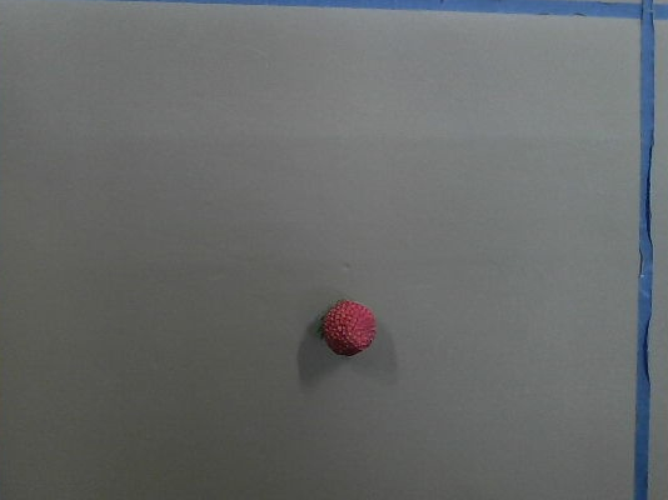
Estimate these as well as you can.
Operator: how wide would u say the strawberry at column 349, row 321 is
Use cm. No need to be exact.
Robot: Approximately 3 cm.
